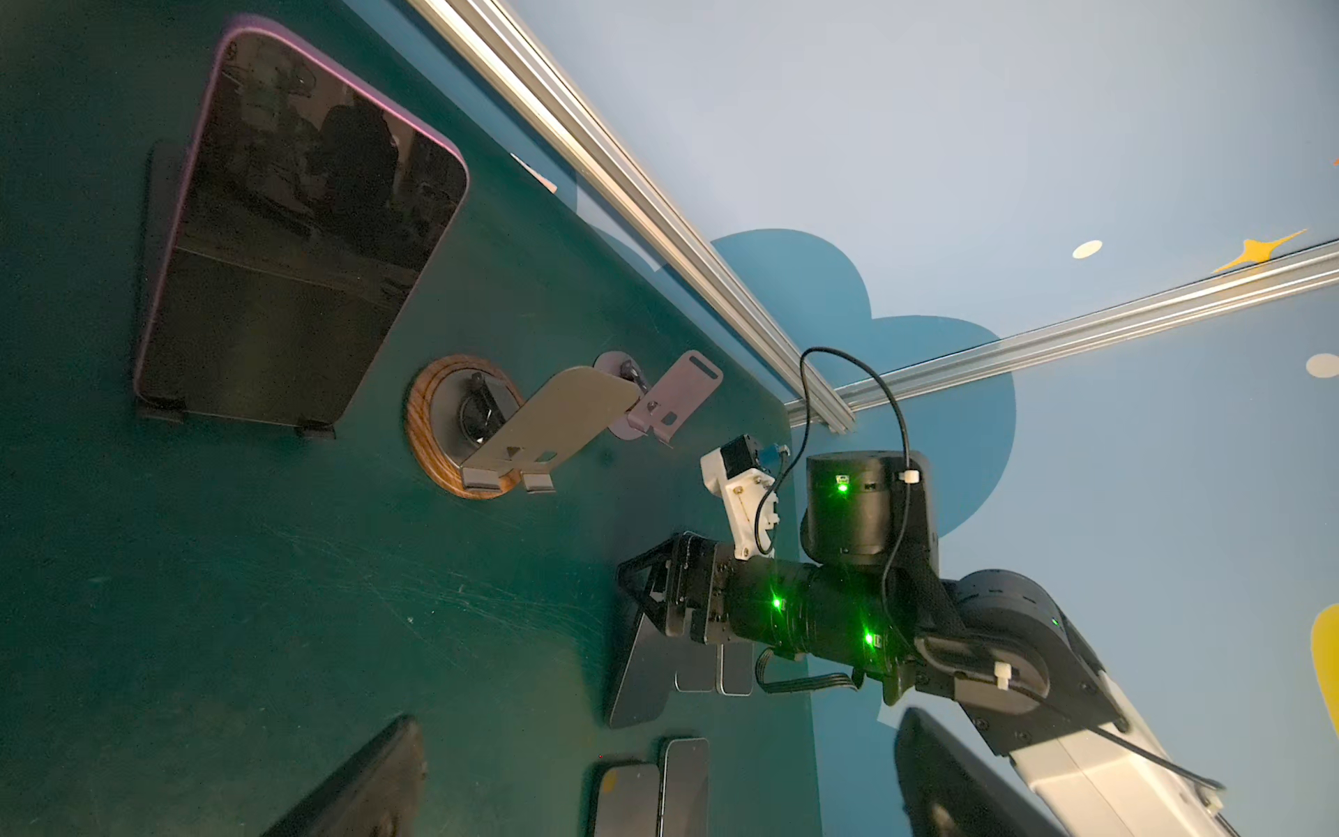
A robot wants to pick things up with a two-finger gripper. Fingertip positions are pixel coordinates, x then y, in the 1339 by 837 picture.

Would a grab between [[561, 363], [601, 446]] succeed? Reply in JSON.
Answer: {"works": true}

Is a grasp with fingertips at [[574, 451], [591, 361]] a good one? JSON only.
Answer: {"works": true}

